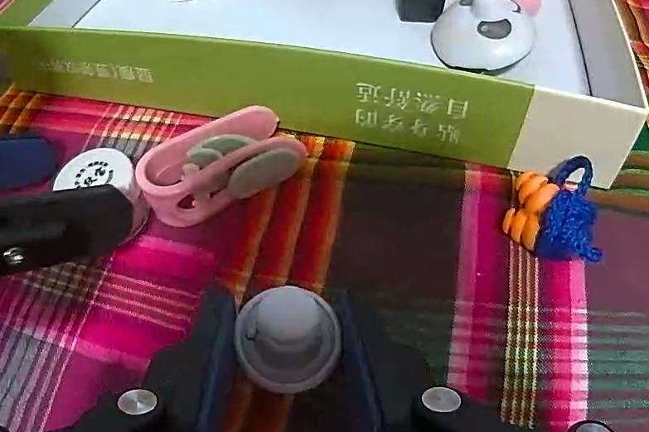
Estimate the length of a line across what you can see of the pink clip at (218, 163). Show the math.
Actual size ≈ 4.1 cm
Endpoints: (148, 199), (275, 136)
Size in the image = √((275 - 148)² + (199 - 136)²) = 142 px
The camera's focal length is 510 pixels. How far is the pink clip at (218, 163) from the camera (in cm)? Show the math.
Depth = focal length · actual size / size in the image = 510 · 4.1 / 142 = 14.7 cm
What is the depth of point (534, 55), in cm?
18.6
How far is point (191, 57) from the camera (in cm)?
15.6
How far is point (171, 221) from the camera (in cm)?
14.9
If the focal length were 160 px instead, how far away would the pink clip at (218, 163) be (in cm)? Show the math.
Depth = focal length · actual size / size in the image = 160 · 4.1 / 142 = 4.6 cm
